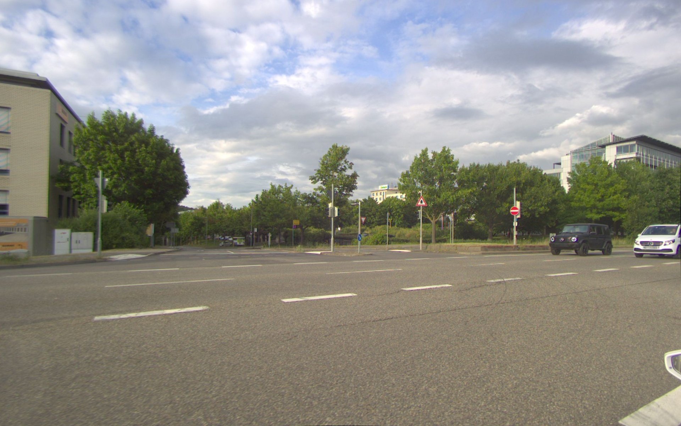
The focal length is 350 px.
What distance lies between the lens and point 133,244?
87.7 feet

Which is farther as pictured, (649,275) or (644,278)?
(649,275)

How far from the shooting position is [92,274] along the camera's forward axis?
9.76 meters

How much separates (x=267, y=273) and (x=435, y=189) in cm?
3184

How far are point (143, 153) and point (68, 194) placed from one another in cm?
1428

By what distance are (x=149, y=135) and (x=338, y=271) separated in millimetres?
30044

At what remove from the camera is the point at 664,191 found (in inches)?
1925

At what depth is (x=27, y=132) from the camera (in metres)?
30.5

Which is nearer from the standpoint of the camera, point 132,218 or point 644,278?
point 644,278

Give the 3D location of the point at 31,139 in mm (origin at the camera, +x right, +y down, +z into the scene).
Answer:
(-27337, -6397, 30622)

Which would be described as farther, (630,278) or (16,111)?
(16,111)

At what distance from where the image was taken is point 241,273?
10.2 metres

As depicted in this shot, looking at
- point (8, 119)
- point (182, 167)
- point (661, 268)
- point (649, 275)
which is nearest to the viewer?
point (649, 275)

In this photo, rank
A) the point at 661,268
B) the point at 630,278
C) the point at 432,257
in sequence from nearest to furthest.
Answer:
1. the point at 630,278
2. the point at 661,268
3. the point at 432,257

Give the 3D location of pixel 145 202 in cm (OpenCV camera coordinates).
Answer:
(-1920, -123, 3387)

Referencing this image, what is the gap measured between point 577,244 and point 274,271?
1982 centimetres

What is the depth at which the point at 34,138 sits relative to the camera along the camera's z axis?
3073 centimetres

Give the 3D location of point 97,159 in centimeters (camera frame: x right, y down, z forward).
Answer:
(-2172, -478, 3092)

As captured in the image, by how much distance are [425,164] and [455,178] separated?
3892 mm

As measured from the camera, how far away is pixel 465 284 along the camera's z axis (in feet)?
27.7

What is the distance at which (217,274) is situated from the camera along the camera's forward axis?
9948 mm

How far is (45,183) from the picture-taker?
3114 centimetres

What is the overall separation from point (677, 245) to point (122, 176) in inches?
1594
